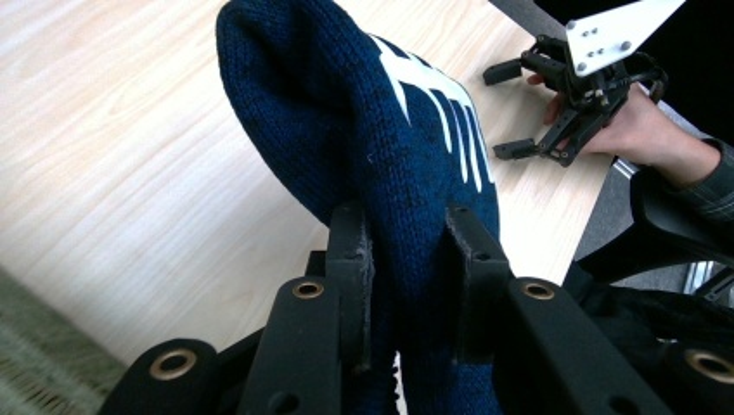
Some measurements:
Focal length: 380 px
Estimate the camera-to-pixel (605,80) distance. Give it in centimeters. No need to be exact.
around 33cm
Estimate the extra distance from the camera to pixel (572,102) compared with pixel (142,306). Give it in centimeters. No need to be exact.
around 9cm
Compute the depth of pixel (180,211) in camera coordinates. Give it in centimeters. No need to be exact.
around 30cm
